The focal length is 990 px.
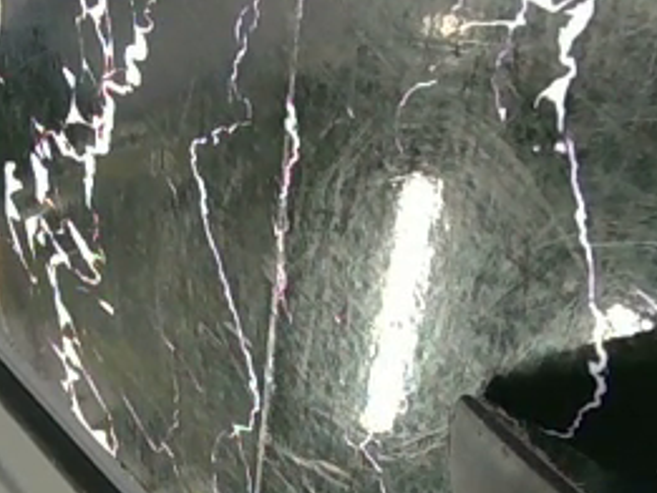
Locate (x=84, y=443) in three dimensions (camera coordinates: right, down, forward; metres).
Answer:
(-0.077, 0.062, 0.302)

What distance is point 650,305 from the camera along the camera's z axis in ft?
0.39

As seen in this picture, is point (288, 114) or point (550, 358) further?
point (288, 114)

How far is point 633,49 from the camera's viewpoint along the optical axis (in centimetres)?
10.9

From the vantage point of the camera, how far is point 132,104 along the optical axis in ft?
0.63

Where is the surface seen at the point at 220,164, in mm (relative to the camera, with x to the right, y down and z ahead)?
(-20, -15, 177)

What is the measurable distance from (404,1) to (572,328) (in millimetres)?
47

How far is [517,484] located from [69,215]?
0.15 m

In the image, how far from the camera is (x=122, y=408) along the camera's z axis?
0.862 feet

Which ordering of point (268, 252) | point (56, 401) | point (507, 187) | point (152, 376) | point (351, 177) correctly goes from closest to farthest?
point (507, 187) < point (351, 177) < point (268, 252) < point (152, 376) < point (56, 401)

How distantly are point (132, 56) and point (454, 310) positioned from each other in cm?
8.1

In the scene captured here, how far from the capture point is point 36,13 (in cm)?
20.5

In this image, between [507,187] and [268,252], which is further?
[268,252]

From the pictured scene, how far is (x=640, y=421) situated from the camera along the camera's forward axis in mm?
128

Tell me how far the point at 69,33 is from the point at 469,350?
0.11 metres

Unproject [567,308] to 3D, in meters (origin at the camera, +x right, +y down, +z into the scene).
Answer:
(0.030, 0.008, 0.130)

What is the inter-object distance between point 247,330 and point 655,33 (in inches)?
4.22

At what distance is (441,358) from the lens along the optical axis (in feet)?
0.50

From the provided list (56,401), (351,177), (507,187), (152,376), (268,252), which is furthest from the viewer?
(56,401)

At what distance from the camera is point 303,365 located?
18.4 cm

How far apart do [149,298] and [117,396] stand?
52 mm

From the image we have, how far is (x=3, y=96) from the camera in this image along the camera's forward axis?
0.775ft

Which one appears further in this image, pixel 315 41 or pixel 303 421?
pixel 303 421
